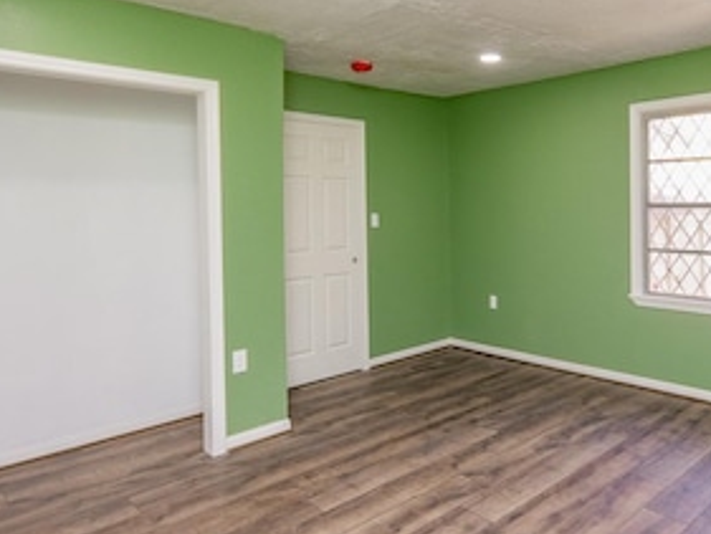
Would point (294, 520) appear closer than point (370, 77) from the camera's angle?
Yes

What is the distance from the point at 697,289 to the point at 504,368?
161 centimetres

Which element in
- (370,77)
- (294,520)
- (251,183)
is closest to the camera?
(294,520)

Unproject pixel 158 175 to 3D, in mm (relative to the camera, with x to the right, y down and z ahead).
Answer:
(-1153, -601, 3788)

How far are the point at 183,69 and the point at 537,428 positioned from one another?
278 cm

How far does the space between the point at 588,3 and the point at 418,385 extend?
2834 millimetres

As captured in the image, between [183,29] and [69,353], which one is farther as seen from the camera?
[69,353]

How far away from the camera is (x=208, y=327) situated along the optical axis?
332 centimetres

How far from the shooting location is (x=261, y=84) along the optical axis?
334 centimetres

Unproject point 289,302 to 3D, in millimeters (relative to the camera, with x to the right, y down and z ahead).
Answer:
(-410, 224, 4431)

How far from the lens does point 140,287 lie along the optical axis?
382cm

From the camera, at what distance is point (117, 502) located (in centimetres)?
296

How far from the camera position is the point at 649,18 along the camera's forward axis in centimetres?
273

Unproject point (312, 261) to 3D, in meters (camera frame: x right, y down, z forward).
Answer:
(-0.26, -0.07, 4.53)

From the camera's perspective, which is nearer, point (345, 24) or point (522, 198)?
point (345, 24)

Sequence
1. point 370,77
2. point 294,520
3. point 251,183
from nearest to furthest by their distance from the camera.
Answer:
point 294,520 < point 251,183 < point 370,77

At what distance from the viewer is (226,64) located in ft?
10.5

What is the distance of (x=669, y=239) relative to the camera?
3.66m

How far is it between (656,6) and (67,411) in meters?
3.87

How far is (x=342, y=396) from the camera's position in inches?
165

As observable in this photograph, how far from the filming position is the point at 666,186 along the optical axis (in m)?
3.62

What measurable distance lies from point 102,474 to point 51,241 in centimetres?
127

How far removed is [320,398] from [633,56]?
3203 millimetres
